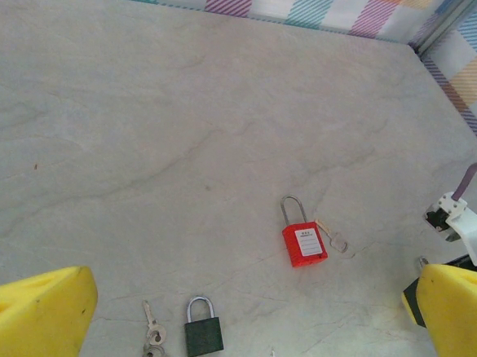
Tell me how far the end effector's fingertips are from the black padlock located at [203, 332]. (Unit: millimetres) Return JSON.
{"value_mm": 231}

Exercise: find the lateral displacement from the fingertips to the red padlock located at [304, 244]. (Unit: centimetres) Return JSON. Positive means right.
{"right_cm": 5.7}

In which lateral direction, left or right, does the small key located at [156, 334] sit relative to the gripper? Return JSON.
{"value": "left"}

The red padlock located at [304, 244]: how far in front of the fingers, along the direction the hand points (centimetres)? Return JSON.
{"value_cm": 21.7}

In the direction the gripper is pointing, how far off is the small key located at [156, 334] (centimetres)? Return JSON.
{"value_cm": 11.8}

